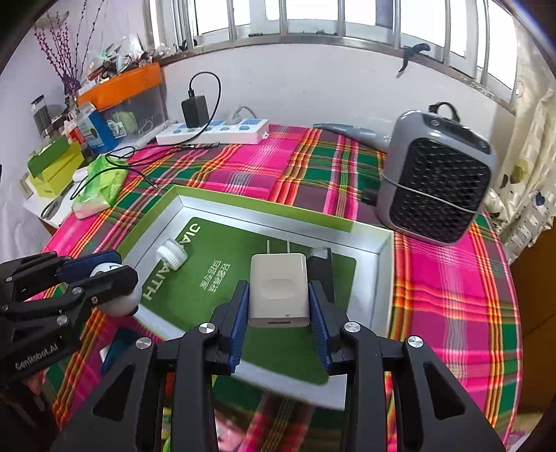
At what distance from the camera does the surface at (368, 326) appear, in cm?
14.9 cm.
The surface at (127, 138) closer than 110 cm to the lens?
yes
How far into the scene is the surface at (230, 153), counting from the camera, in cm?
Depth: 34.7 cm.
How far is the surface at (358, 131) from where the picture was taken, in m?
Depth: 0.345 m.
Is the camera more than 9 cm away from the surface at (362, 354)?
no
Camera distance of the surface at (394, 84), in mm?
I'd estimate 366 mm.
